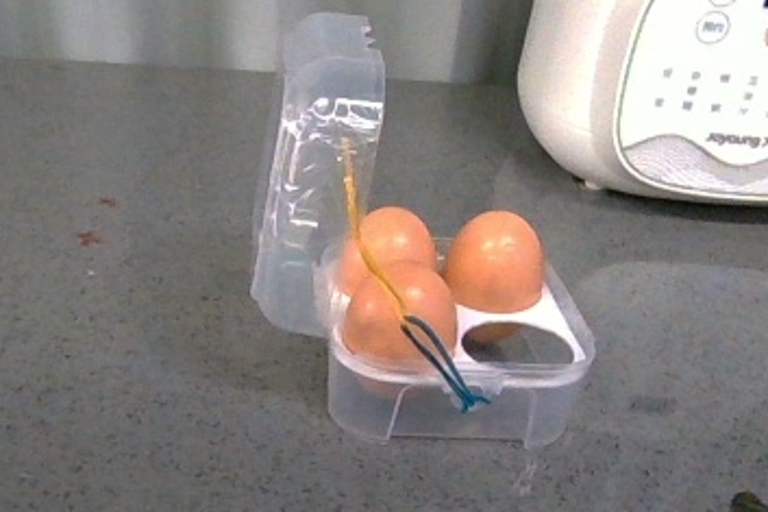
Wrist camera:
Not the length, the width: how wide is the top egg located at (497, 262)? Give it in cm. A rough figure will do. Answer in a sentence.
A gripper closing on the top egg located at (497, 262) needs an opening of about 4 centimetres.
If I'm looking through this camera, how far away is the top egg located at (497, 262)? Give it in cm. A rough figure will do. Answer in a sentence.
In this image, the depth of the top egg located at (497, 262) is roughly 35 centimetres.
